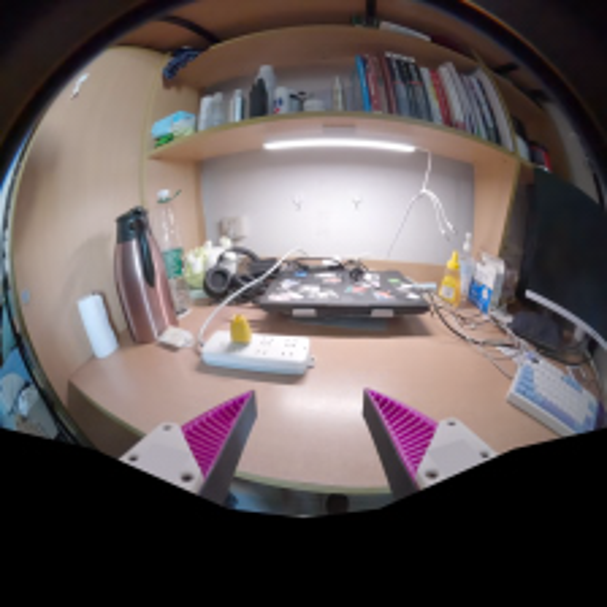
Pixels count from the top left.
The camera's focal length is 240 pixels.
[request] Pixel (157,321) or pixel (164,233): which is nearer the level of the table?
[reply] Pixel (157,321)
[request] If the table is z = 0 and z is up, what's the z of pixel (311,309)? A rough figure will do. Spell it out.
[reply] Forty-nine millimetres
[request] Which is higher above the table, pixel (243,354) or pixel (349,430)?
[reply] Pixel (243,354)
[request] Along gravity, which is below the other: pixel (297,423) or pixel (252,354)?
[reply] Pixel (297,423)
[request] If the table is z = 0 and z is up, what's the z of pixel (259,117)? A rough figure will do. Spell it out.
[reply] Four hundred sixty-one millimetres
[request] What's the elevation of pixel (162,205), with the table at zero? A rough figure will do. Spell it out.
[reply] Two hundred eighty-five millimetres
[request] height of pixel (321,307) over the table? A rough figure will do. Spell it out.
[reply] Fifty-three millimetres
